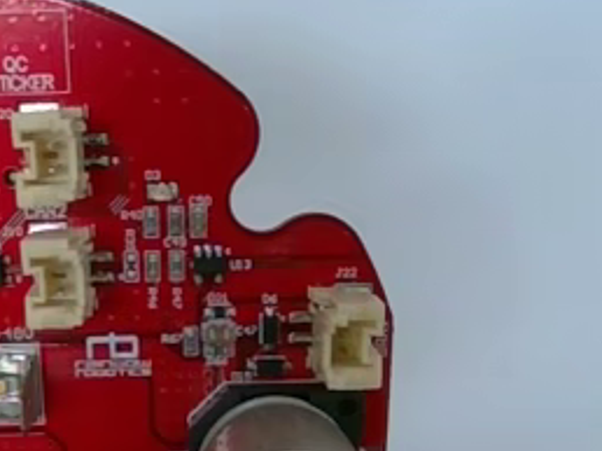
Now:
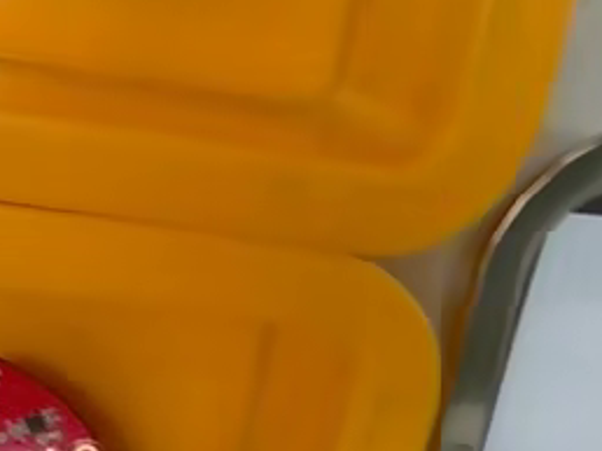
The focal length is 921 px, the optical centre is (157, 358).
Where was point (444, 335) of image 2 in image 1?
out of view
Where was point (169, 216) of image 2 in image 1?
out of view
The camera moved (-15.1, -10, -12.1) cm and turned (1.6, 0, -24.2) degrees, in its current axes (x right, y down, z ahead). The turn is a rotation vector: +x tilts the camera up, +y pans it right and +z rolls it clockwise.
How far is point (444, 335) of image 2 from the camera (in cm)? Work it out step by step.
Match in image 1: out of view, so can't triangulate
Depth by eye ≈ 23.3 cm
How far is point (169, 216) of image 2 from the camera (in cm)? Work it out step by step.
Match in image 1: out of view, so can't triangulate
Depth by eye ≈ 16.0 cm
